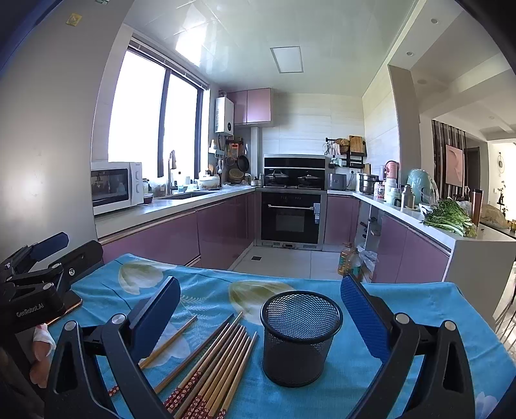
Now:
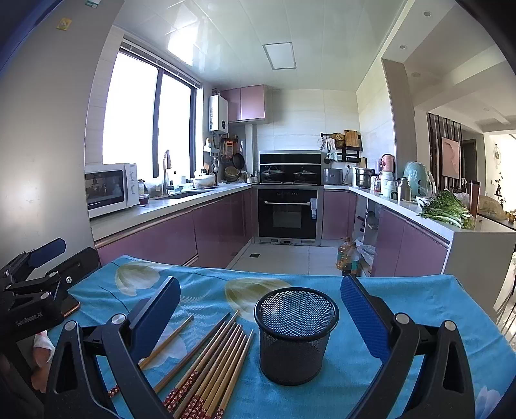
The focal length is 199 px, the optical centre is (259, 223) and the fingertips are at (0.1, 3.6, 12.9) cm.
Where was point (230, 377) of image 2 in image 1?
[233, 378]
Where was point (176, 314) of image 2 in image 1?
[179, 314]
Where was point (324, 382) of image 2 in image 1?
[326, 384]
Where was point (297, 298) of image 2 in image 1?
[302, 302]
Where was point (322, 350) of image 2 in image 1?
[324, 353]
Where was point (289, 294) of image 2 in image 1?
[294, 297]
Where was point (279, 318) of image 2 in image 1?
[283, 321]
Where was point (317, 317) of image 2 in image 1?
[321, 321]
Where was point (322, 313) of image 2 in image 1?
[326, 316]
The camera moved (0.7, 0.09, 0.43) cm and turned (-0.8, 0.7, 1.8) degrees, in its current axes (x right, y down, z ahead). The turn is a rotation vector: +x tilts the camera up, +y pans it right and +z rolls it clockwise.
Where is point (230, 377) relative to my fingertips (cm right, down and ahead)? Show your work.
In image 1: (233, 378)
Lens distortion: too large to triangulate
Estimated depth ~ 18.6 cm
Right of the camera ~ -3.5 cm
Down from the camera ~ 18.8 cm
Offset = (right, down, depth) - fingertips = (-3.5, 18.8, 18.6) - (0.1, 3.6, 12.9) = (-3.6, 15.2, 5.7) cm
Would closing now pinch that exact spot? no
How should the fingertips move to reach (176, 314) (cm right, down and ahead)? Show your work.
In image 1: (179, 314)
Lens distortion: too large to triangulate
Estimated depth ~ 30.0 cm
Right of the camera ~ -14.5 cm
Down from the camera ~ 16.0 cm
Offset = (right, down, depth) - fingertips = (-14.5, 16.0, 30.0) - (0.1, 3.6, 12.9) = (-14.6, 12.4, 17.1) cm
Would closing now pinch that exact spot? no
